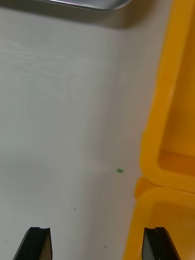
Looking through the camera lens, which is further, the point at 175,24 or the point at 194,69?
the point at 194,69

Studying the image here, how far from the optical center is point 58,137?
25.7 centimetres

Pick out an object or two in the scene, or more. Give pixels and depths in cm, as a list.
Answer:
- metal tray [89,2]: 22.3 cm

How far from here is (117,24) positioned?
236mm

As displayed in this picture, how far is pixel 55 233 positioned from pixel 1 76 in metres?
0.22

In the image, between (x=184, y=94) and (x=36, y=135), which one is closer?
(x=184, y=94)

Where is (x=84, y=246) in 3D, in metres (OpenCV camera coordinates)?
(-0.018, 0.160, 0.278)

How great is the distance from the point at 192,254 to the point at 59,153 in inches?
8.44

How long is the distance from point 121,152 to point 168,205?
0.09 m

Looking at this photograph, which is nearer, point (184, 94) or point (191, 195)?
point (191, 195)

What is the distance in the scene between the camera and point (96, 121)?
0.25m

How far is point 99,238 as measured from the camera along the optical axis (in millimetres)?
274

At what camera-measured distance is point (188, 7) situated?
164 mm

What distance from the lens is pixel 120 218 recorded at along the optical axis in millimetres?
268

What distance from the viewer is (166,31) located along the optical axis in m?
0.17

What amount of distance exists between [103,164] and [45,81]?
0.12 m

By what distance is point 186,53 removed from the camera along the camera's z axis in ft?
0.75

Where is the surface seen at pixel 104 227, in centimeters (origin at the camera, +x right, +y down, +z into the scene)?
(1.0, 13.0, 27.1)
